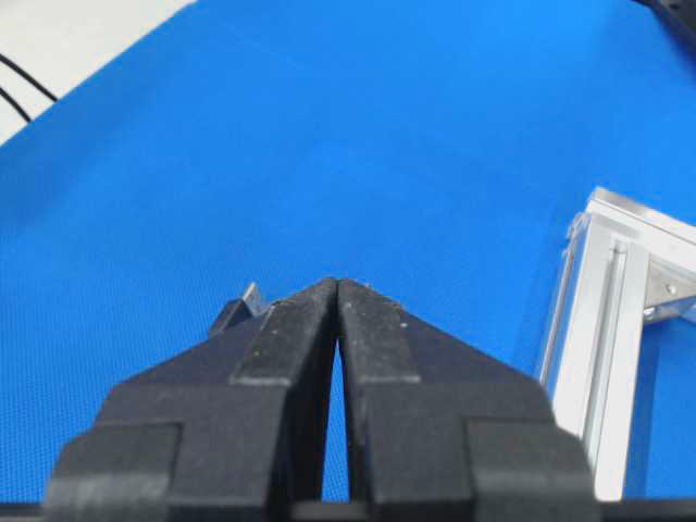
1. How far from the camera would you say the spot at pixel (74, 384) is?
24.1cm.
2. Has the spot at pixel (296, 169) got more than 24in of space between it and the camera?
No.
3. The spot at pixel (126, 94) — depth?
33.5cm.
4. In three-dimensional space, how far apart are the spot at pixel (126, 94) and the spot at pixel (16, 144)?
5.7cm.
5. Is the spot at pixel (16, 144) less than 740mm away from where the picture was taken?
Yes.
